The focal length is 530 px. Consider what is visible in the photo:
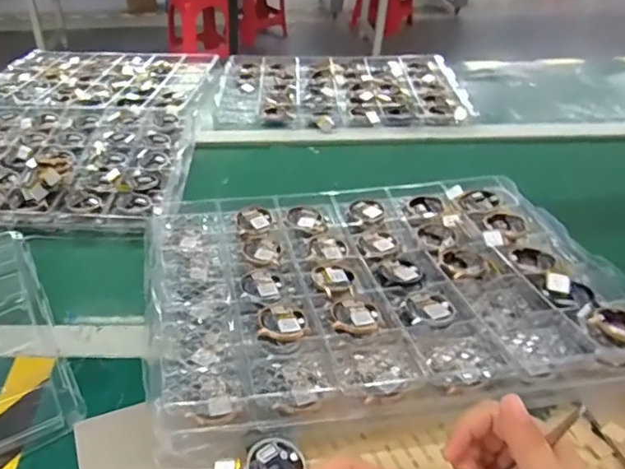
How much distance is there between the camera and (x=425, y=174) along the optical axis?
2.733 feet

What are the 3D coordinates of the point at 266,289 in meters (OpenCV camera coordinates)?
(-0.047, 0.054, 0.528)

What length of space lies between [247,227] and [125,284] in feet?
0.560

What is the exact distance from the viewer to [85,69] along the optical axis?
1.065m

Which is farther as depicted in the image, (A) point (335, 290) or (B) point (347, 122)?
(B) point (347, 122)

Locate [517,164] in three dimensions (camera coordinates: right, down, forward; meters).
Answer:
(0.280, -0.098, 0.811)

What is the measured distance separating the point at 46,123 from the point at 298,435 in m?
0.658

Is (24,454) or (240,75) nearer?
(24,454)

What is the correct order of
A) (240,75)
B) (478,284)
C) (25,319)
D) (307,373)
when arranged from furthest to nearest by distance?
(240,75) → (478,284) → (25,319) → (307,373)

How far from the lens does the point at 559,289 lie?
1.794 ft

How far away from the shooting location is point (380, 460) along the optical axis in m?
0.437

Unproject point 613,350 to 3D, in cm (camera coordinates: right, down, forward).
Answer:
(24.7, 9.7, 49.8)

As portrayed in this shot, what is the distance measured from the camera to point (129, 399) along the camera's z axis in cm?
45.2

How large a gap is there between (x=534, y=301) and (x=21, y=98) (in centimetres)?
89.3

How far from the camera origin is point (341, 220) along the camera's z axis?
2.096ft

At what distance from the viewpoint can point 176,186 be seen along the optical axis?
0.712 metres

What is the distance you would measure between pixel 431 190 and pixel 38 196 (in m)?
0.503

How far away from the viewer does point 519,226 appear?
0.636 m

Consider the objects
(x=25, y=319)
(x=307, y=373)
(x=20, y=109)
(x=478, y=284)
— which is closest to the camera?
(x=307, y=373)

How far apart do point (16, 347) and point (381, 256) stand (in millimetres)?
382

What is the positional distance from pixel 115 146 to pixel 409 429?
1.891ft

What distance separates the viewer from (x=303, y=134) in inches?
34.86

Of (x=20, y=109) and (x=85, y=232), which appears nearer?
(x=85, y=232)
